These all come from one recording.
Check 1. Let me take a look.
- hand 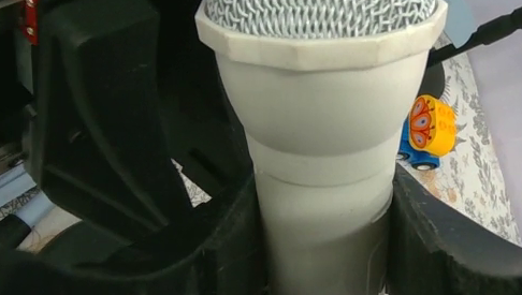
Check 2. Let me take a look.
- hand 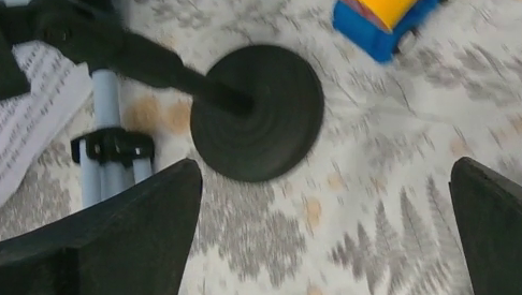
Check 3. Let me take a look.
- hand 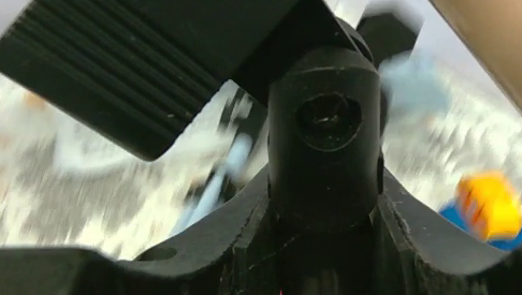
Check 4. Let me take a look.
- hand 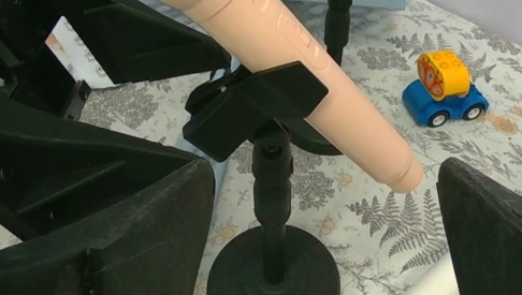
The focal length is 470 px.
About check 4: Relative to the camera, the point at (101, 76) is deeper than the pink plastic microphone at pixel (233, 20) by 39.1 centimeters.
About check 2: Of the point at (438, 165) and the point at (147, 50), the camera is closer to the point at (147, 50).
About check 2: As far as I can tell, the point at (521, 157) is 27.2 centimeters from the camera.
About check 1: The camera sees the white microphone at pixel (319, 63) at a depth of 7.5 centimeters.
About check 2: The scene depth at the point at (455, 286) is 28.0 centimeters.
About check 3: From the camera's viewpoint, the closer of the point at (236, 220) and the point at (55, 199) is the point at (236, 220).
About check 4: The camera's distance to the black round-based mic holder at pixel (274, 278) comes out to 37.7 centimeters.
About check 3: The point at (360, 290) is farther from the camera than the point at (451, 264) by 4.4 centimeters.
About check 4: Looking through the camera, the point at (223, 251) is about 41.2 centimeters away.
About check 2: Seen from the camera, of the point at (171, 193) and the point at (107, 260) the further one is the point at (171, 193).
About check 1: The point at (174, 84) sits 17.1 centimeters from the camera.
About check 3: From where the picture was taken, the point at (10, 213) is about 47.1 centimeters away.
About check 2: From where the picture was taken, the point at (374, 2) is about 25.6 centimeters away.
